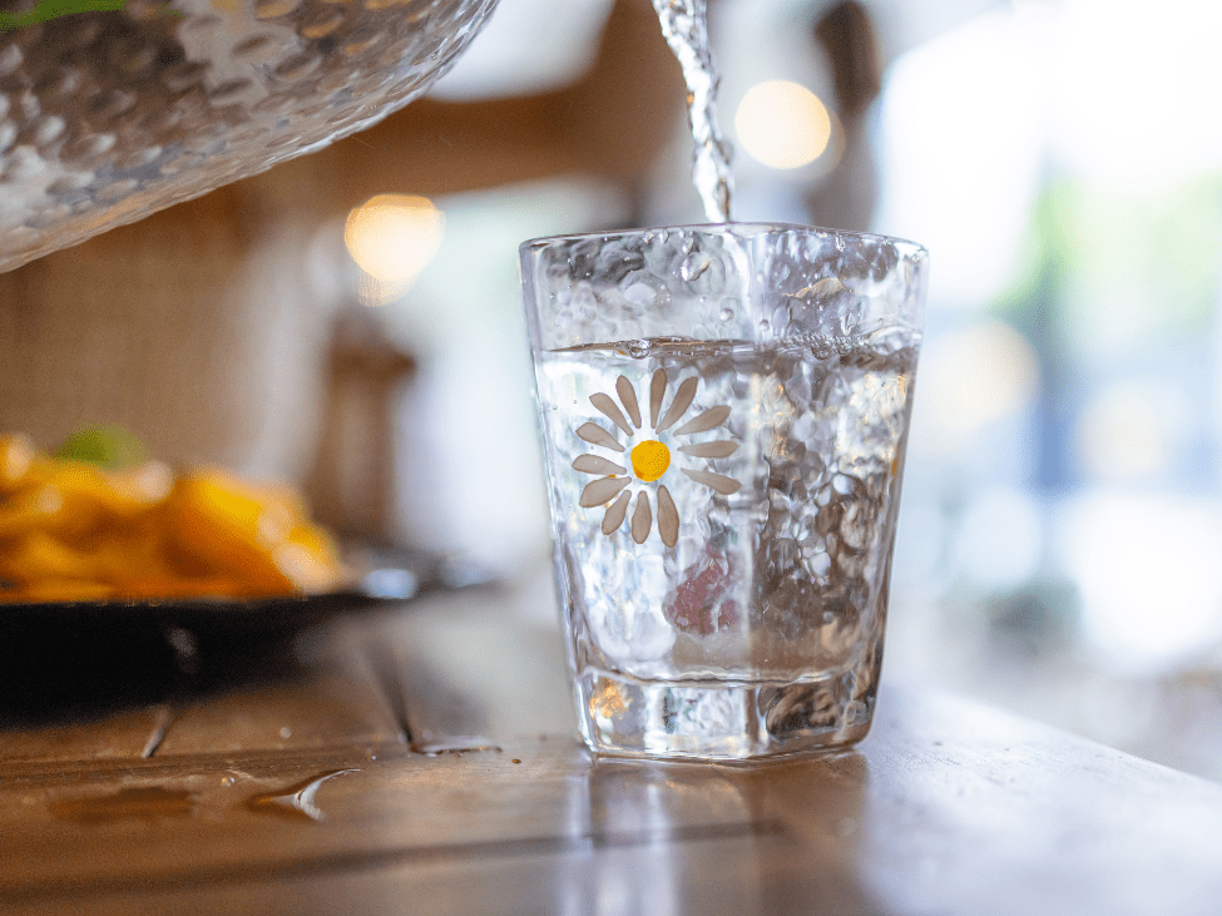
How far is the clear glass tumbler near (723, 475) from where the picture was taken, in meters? 0.258m.
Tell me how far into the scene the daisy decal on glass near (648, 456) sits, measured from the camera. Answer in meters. 0.262m.
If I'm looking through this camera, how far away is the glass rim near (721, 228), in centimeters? 25.5cm.
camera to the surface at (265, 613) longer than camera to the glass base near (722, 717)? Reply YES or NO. YES.
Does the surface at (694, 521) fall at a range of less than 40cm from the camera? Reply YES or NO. YES.
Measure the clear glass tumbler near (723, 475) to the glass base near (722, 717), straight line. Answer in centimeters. 4.0cm.
